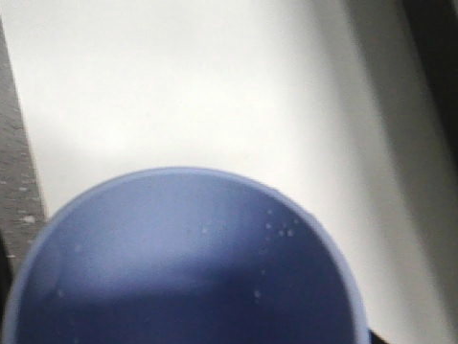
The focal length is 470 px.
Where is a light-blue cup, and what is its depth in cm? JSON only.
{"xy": [185, 325], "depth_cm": 15.5}
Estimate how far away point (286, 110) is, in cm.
30.1
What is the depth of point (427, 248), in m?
0.27
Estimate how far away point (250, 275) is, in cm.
13.4
